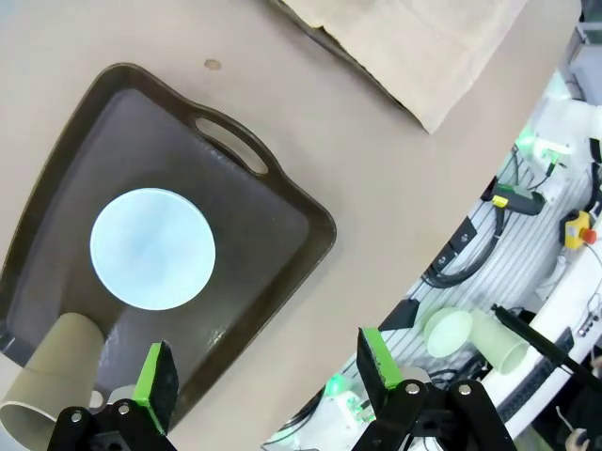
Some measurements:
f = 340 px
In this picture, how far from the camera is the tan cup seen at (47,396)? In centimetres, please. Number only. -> 20.7
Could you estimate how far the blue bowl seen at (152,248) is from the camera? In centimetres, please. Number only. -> 28.3
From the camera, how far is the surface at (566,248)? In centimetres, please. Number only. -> 71.3
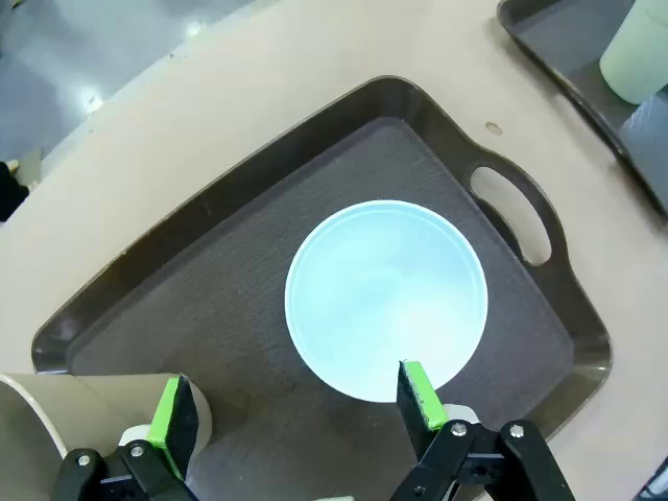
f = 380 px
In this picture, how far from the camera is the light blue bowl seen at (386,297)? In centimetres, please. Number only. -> 20.9
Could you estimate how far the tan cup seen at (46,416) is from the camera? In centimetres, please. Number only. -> 9.7
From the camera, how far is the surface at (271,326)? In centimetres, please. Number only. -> 25.9
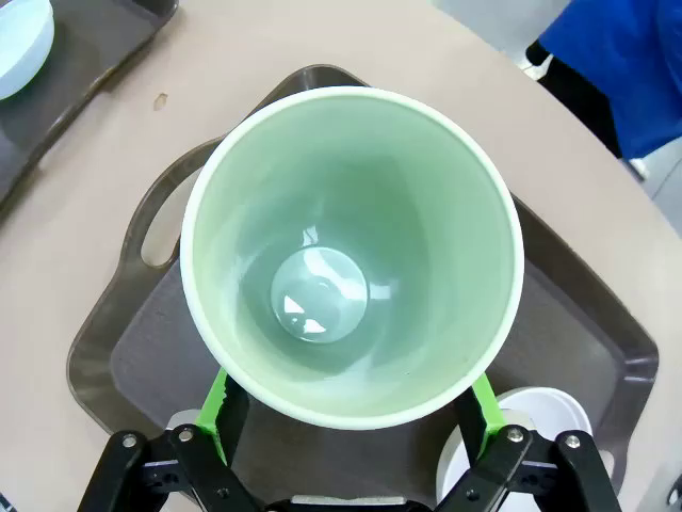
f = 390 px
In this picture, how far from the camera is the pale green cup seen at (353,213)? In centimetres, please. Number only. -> 16.9
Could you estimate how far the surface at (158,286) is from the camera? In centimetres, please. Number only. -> 23.7
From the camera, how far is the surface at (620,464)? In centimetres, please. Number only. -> 23.3
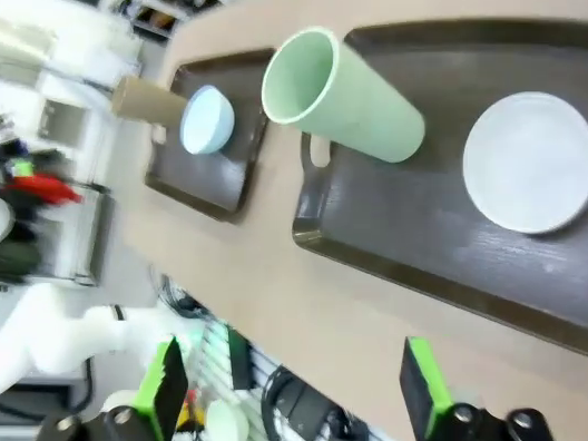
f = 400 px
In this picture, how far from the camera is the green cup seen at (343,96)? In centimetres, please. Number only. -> 30.6
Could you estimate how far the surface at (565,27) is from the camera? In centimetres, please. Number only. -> 28.7
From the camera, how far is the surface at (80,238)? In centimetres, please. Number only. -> 399.1
